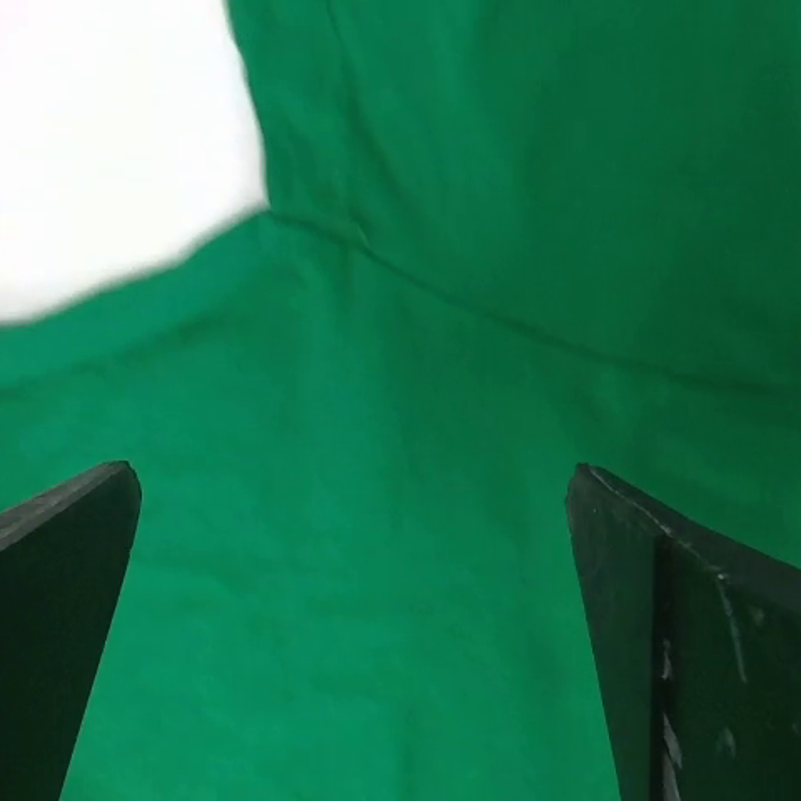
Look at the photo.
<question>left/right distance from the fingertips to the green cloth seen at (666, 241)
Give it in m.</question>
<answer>The off-center distance of the green cloth seen at (666, 241) from the gripper centerline is 0.072 metres right.</answer>
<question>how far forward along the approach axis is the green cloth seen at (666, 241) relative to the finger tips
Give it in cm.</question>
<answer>The green cloth seen at (666, 241) lies ahead of the gripper tips, along the gripper axis, by 4.8 centimetres.</answer>
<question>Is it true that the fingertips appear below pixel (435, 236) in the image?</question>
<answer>Yes.</answer>
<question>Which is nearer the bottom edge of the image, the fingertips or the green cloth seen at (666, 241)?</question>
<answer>The fingertips are nearer the bottom of the image than the green cloth seen at (666, 241).</answer>
